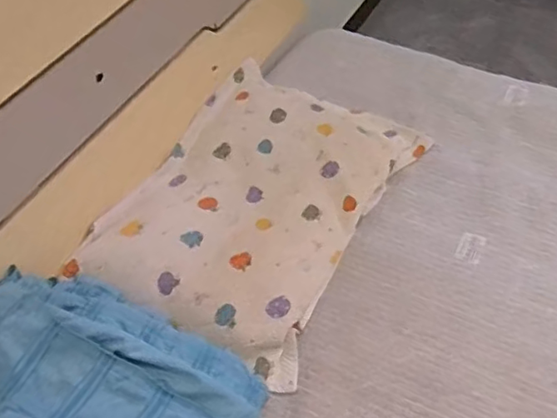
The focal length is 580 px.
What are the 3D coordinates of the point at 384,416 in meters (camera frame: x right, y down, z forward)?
(0.178, 0.350, 0.968)

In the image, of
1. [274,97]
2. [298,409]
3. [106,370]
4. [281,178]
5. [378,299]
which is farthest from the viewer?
[274,97]

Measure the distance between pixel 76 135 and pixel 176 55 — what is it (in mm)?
334

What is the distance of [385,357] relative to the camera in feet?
3.418

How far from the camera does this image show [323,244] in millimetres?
1161

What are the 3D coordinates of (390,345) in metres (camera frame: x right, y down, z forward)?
(0.205, 0.250, 1.057)

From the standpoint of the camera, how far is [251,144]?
1314 mm

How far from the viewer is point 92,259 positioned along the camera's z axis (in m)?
1.115

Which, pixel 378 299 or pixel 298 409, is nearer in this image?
pixel 298 409

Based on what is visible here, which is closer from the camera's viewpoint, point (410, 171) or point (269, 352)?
point (269, 352)

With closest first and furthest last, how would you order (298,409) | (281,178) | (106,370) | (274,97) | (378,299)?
1. (106,370)
2. (298,409)
3. (378,299)
4. (281,178)
5. (274,97)

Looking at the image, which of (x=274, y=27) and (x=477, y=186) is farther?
(x=274, y=27)

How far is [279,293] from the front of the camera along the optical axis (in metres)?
1.072

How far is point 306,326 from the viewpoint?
3.539 feet

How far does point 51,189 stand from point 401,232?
0.678 meters

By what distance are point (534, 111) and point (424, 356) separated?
726 millimetres

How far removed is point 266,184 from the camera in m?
1.259

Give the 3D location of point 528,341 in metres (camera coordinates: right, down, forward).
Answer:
(0.460, 0.245, 1.043)

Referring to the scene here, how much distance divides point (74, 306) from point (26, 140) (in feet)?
0.965

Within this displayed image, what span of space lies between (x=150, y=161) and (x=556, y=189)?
89.6 centimetres

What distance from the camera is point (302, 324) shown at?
42.44 inches

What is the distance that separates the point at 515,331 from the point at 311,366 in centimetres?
38.7

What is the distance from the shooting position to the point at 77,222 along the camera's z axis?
111.3cm
